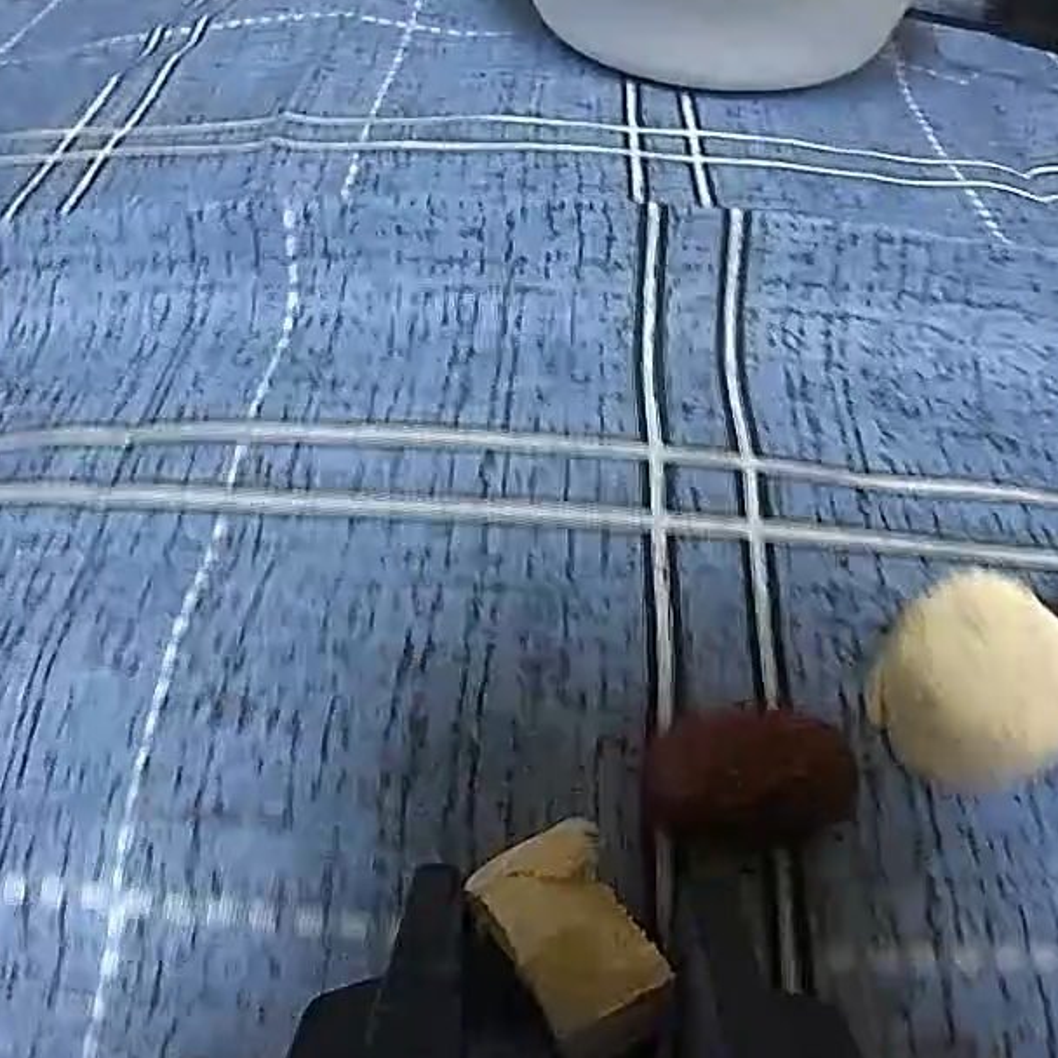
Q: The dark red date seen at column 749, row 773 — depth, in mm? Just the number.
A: 126
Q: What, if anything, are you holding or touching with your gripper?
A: A tan, blocky chunk is between my gripper's dark fingers.
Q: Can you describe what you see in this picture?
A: Dark gripper fingers are around a tan chunk above a blue checked cloth, with a dark red oval object and a pale yellow rounded piece nearby and part of a whitish rounded object at the top.
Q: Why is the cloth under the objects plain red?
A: The cloth isn't plain red; it's blue with white and black lines crossing it.
